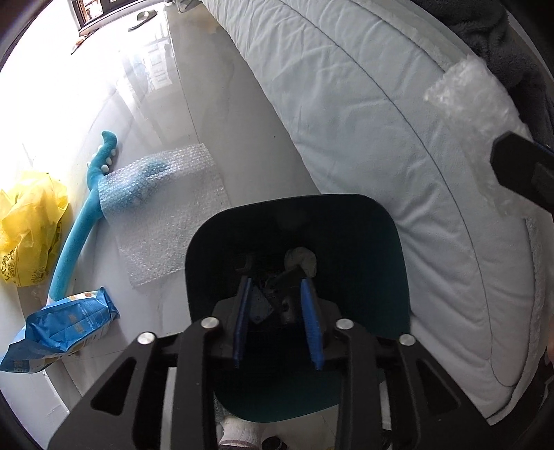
(1) camera distance: the spot at (430, 341) less than the spot at (171, 210)? Answer yes or no.
Solution: yes
(2) Please tell me the depth of the spot at (152, 182) as seen from the camera.
Solution: Around 41.8 cm.
(3) Please report the distance between the lens and the spot at (126, 275).
Solution: About 39.9 cm.
(4) Between the spot at (126, 275) and the spot at (152, 182), how far is it?
Solution: It's about 22.4 cm.
(5) What's the z-distance of the spot at (408, 254) from the camera?
Solution: The camera is 19.4 cm from the spot at (408, 254).
